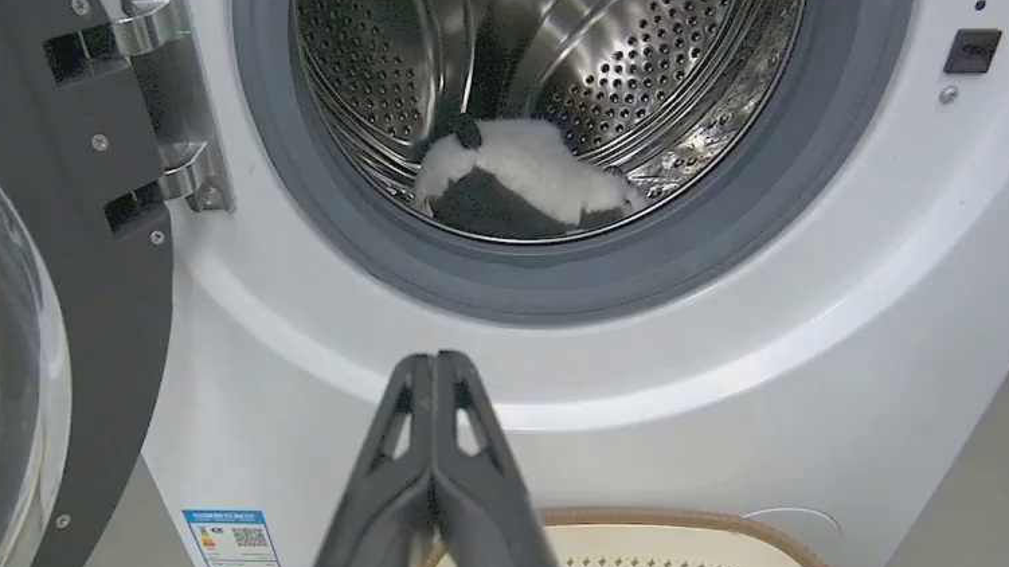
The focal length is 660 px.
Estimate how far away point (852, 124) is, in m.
0.35
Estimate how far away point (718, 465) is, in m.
0.48
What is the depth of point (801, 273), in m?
0.40
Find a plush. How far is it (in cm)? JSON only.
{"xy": [527, 178], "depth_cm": 52.0}
